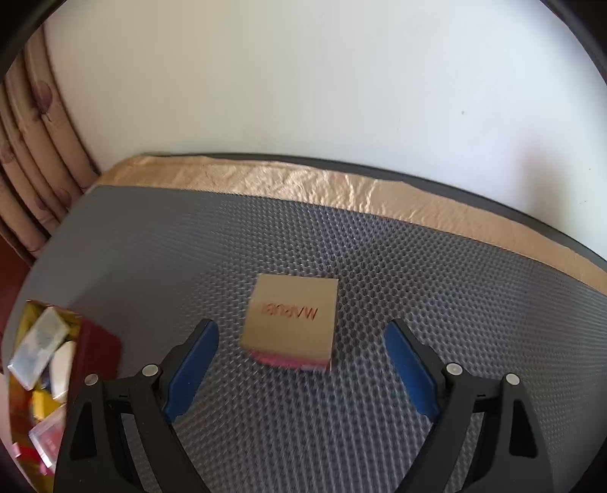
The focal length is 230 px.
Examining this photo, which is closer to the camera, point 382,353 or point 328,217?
point 382,353

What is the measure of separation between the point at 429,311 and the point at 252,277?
0.151 meters

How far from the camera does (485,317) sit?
0.149 meters

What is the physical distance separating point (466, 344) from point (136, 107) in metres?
0.596

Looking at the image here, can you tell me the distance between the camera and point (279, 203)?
0.807ft

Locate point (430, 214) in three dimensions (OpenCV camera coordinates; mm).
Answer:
(129, -43, 208)

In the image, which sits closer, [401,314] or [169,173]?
[401,314]

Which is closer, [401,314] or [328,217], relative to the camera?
[401,314]

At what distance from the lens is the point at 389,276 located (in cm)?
18.5

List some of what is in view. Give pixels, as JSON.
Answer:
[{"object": "small box", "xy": [292, 322]}]

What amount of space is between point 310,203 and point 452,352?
195 millimetres

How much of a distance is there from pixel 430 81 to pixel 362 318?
23.3 centimetres

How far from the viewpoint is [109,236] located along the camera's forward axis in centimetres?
23.8

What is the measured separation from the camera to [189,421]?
12.8cm

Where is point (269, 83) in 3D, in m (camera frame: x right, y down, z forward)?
(-0.039, -0.207, 0.219)

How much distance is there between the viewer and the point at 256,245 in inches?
8.56

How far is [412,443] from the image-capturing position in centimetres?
11.5

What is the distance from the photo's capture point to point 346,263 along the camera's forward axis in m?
0.201
